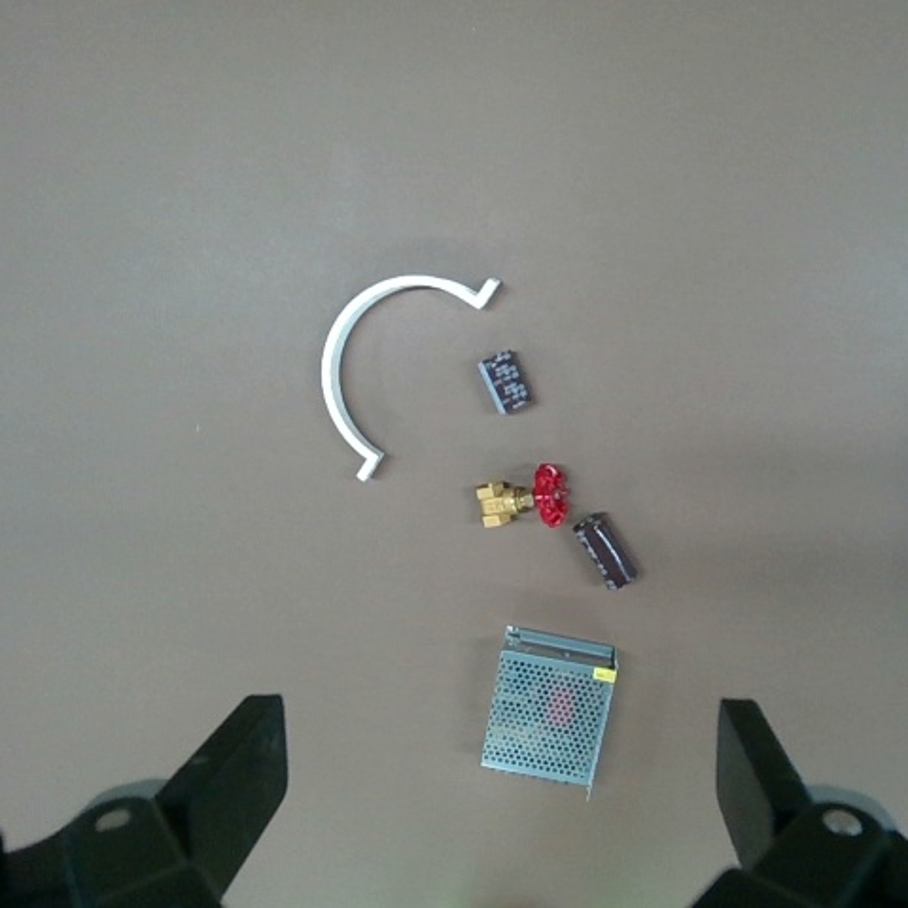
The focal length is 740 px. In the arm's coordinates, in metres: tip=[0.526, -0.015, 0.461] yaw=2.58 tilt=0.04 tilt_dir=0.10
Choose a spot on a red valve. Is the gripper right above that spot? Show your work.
Red valve: at (551, 490)
Where the gripper would land: (551, 480)
Gap right in the image ≈ -0.001 m
Gap up in the image ≈ -0.009 m
Image right, in the arm's axes = (cos(yaw), sin(yaw)) = (cos(2.58), sin(2.58)) = (-0.846, 0.533)
Image up, in the arm's axes = (-sin(yaw), cos(yaw)) = (-0.533, -0.846)
Move = gap right · image right + gap up · image up = -0.001 · (-0.846, 0.533) + (-0.009) · (-0.533, -0.846) = (0.006, 0.007) m
Goal = tip + move = (0.526, -0.015) + (0.006, 0.007) = (0.532, -0.008) m
Distance to move = √(0.006² + 0.007²) = 0.009 m
Lined up (within 0.02 m)? 0.009 < 0.02, so yes
